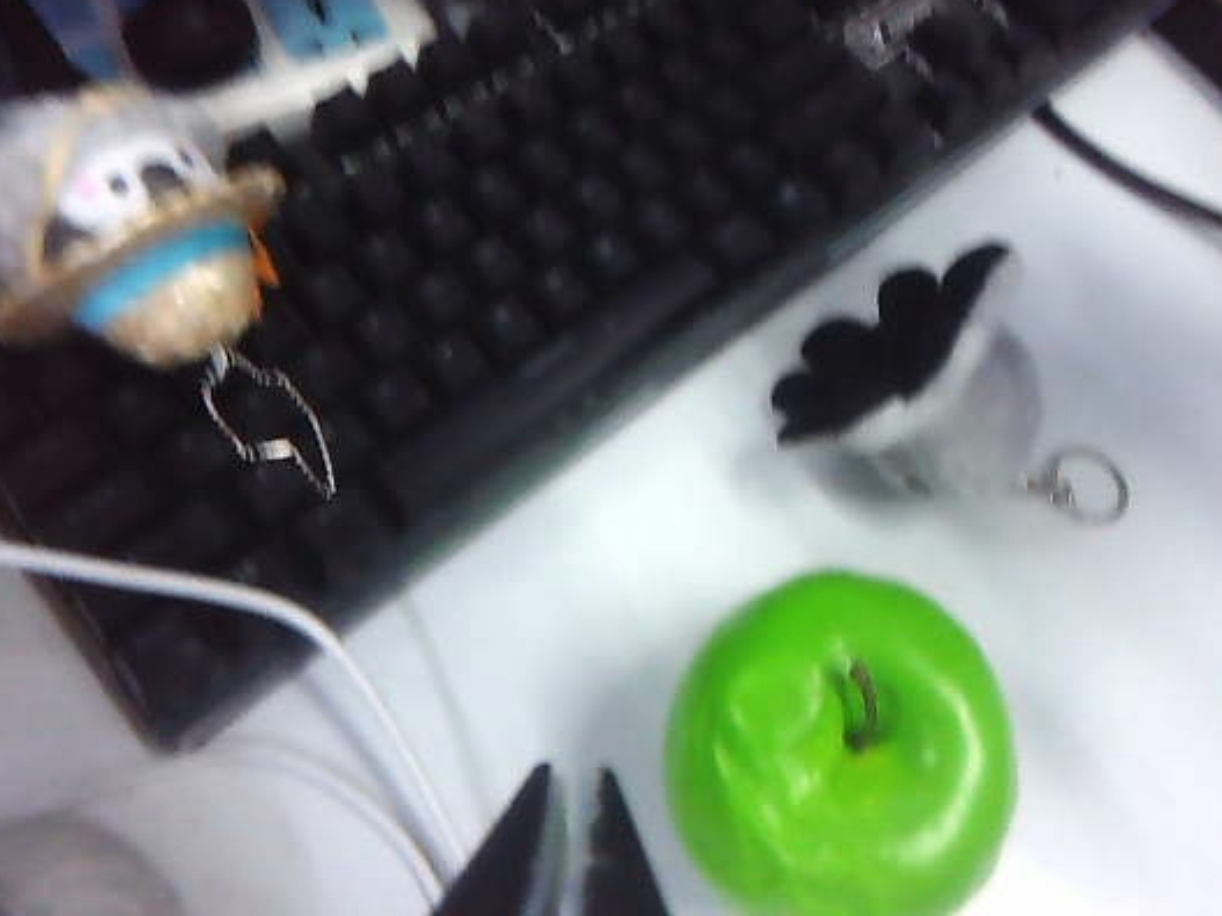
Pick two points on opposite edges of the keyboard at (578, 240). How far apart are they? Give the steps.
Physical size ≈ 13.0 cm
Edges: (464, 34), (658, 385)
Apparent size = √((658 - 464)² + (385 - 34)²) = 401 px
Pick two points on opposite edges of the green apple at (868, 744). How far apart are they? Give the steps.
Physical size ≈ 7.4 cm
Edges: (666, 744), (1009, 744)
Apparent size = 1009 - 666 = 343 px
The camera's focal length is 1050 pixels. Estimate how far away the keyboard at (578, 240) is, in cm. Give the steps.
Depth = focal length · physical size / apparent size = 1050 · 13.0 / 401 = 34.0 cm
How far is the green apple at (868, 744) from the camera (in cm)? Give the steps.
Depth = focal length · physical size / apparent size = 1050 · 7.4 / 343 = 22.7 cm
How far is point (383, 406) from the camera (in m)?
0.283
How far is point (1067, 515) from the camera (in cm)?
33.1
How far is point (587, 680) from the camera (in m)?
0.290
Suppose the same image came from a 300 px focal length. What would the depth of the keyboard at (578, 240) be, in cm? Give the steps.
Depth = focal length · physical size / apparent size = 300 · 13.0 / 401 = 9.7 cm
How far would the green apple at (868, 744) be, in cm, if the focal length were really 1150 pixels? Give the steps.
Depth = focal length · physical size / apparent size = 1150 · 7.4 / 343 = 24.8 cm
